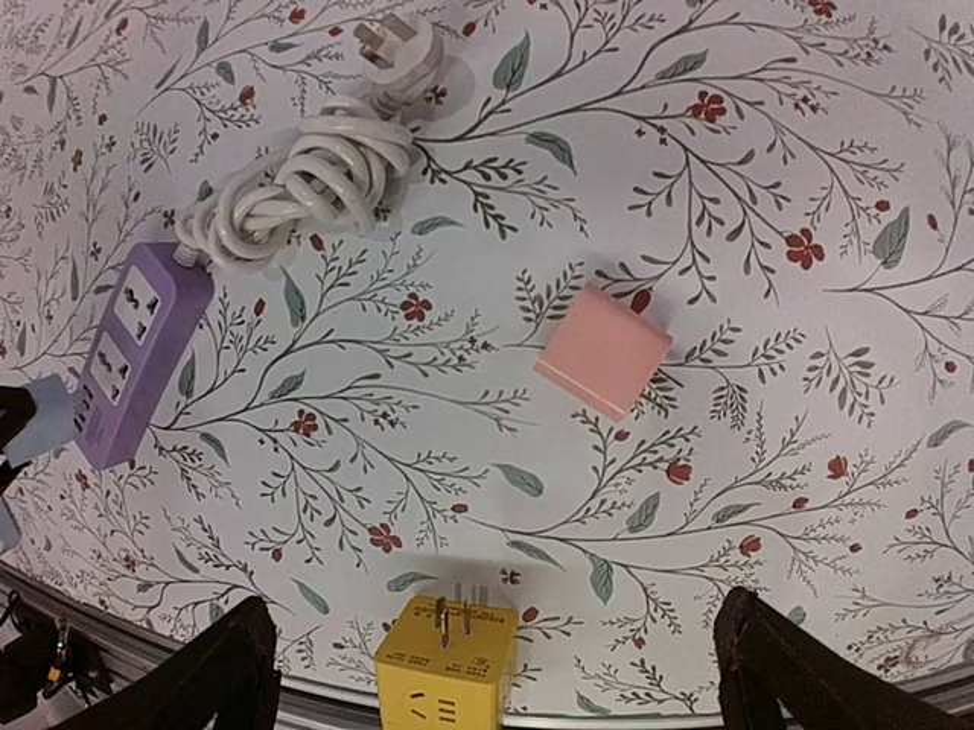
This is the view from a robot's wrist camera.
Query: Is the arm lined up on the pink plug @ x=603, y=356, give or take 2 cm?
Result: Nope.
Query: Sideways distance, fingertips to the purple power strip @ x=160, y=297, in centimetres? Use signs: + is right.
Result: -17.5
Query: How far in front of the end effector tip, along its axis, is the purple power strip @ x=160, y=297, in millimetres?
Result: 169
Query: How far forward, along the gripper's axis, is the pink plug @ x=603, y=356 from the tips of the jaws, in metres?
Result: 0.118
